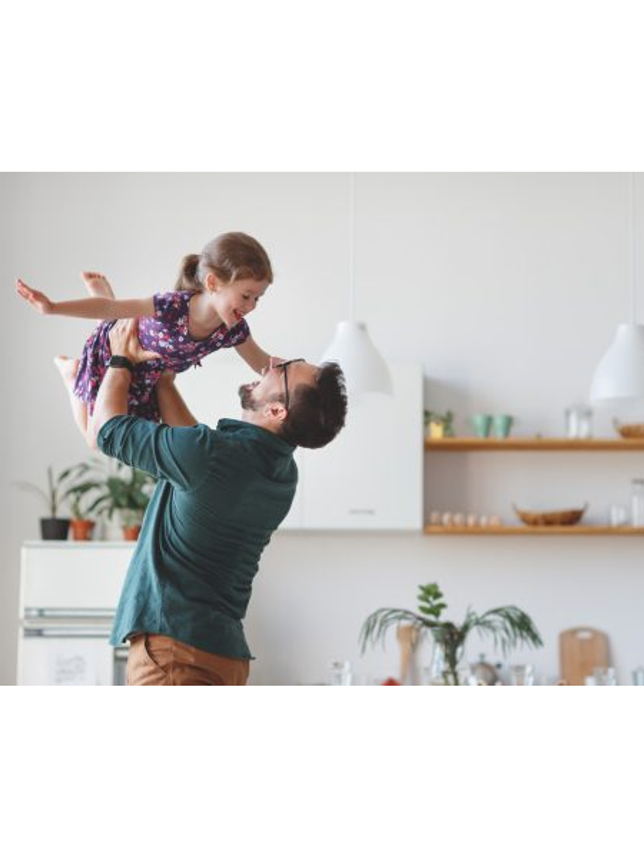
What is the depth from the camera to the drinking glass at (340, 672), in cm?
510.9
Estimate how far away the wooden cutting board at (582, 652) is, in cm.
636.3
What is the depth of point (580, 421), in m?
6.270
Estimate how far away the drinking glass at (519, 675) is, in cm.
502.7
